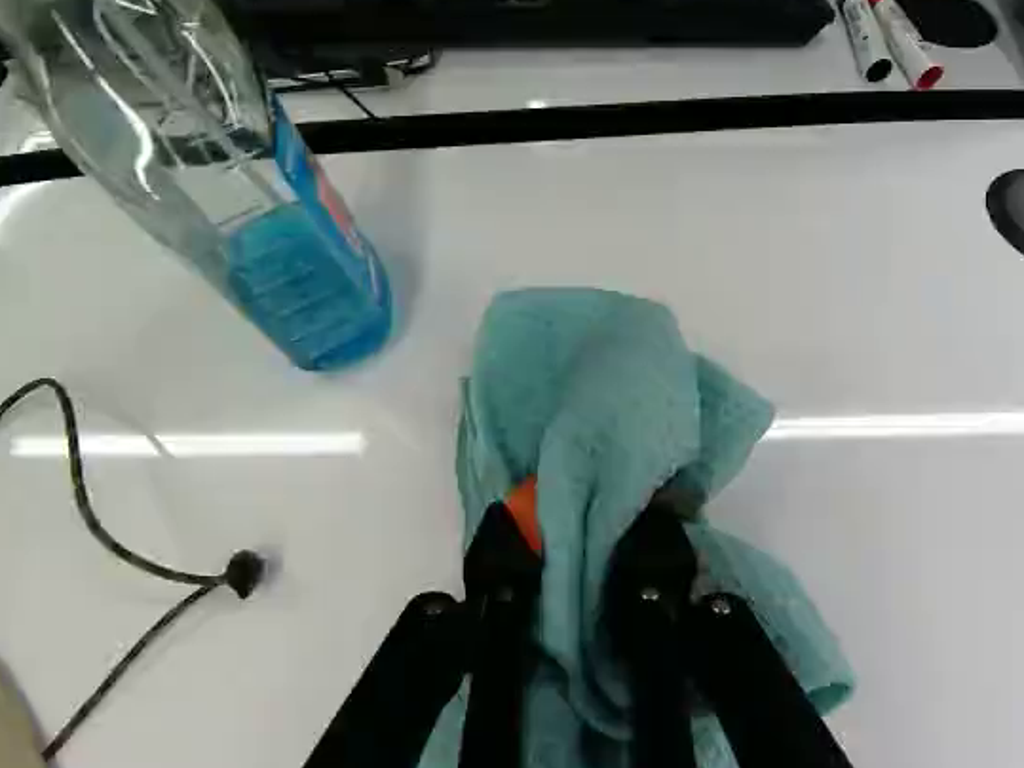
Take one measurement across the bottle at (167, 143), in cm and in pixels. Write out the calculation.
Real size ≈ 6.1 cm
Opposite edges: (104, 185), (261, 81)
Size in pixels = √((261 − 104)² + (185 − 81)²) = 188 px
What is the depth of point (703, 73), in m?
0.331
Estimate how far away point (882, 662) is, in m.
0.183
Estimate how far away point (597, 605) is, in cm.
11.6
